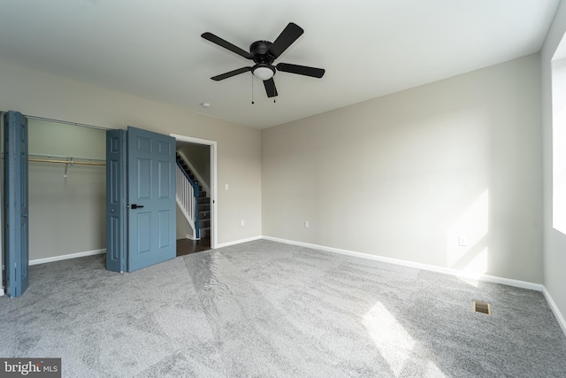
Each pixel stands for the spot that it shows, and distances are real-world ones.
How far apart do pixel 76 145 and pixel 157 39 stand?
10.8 feet

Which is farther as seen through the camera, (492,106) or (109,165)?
(109,165)

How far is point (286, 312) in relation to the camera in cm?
222

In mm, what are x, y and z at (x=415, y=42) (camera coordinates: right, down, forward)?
(1348, -1497, 2383)

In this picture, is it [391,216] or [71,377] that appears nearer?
[71,377]

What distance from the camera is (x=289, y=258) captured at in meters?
3.94

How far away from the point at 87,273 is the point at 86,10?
3175 mm

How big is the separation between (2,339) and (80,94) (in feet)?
9.48

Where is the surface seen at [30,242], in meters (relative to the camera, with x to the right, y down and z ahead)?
(-3.95, 0.83, 3.66)

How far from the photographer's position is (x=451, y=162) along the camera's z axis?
3.12 metres

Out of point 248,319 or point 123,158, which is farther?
point 123,158

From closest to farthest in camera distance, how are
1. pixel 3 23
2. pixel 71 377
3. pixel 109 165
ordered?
pixel 71 377 → pixel 3 23 → pixel 109 165

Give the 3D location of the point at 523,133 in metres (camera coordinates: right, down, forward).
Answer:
(2.75, -0.64, 2.68)

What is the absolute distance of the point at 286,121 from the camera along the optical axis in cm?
508

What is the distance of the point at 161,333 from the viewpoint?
6.27ft

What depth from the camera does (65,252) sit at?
398cm

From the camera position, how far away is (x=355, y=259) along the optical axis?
384 centimetres

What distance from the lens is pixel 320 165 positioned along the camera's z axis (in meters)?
4.56

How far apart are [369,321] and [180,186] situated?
5.24m

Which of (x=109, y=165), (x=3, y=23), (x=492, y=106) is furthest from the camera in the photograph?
(x=109, y=165)

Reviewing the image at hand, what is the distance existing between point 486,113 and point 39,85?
556 cm

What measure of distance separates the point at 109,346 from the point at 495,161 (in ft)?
14.1

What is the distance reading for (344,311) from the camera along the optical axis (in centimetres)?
224
